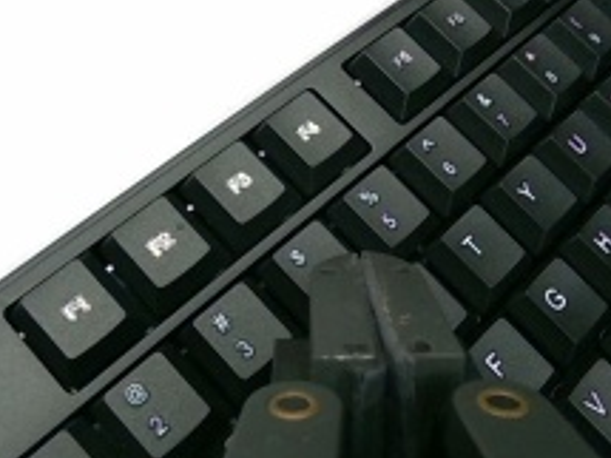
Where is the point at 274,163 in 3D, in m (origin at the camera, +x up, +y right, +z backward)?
(0.013, -0.006, -0.127)

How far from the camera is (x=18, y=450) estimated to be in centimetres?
9.8

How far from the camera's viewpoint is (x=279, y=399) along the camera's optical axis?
69 mm

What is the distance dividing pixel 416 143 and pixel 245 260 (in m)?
0.044

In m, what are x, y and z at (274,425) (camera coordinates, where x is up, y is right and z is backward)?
(-0.021, -0.003, -0.065)

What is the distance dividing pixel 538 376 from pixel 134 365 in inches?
2.92

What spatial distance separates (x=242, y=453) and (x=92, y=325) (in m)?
0.053

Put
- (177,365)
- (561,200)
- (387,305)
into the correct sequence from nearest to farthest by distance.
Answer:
(387,305), (177,365), (561,200)

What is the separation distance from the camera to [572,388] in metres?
0.116

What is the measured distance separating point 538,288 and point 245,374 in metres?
0.060

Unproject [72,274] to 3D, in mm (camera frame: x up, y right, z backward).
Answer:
(-8, -41, -108)

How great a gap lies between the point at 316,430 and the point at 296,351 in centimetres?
2.3

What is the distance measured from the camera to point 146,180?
11.9 centimetres

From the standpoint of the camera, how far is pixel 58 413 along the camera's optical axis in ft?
0.331

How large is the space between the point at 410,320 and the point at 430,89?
73mm

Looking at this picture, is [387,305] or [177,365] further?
[177,365]

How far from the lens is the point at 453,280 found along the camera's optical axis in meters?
0.121

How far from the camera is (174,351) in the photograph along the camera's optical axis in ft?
0.351

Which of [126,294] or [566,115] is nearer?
[126,294]

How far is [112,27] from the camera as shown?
158 mm

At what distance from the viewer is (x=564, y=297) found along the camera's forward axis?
0.121 meters

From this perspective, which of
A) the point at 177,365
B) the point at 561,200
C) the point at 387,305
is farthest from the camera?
the point at 561,200

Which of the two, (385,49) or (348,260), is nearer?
(348,260)
